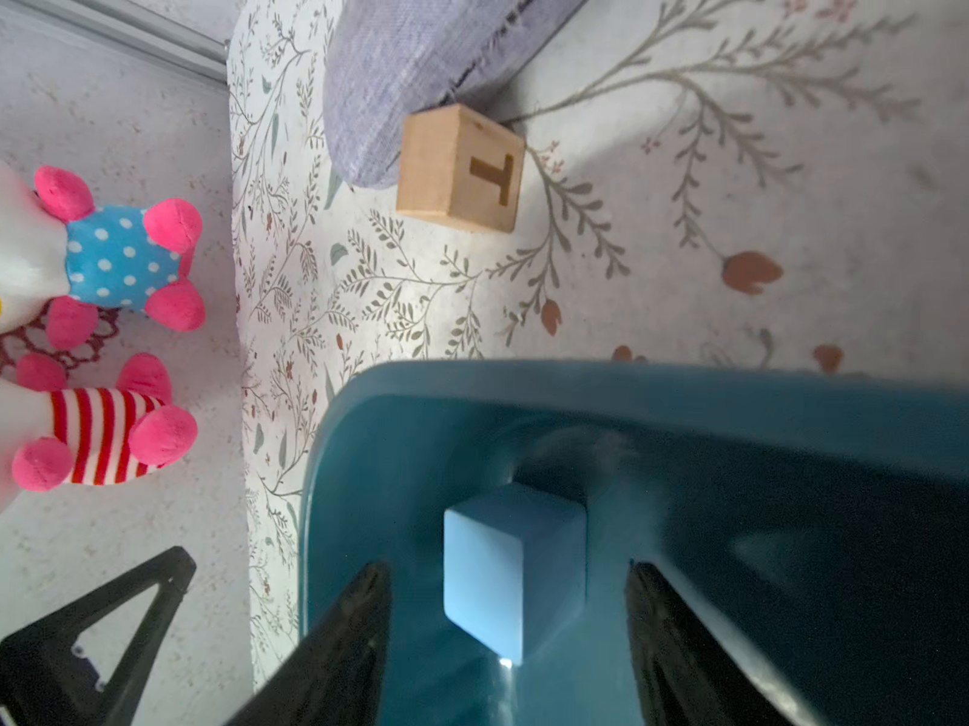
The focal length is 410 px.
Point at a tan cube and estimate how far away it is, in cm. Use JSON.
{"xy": [462, 157], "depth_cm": 12.2}
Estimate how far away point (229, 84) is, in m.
0.394
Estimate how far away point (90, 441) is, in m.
0.302
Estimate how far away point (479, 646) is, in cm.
14.4
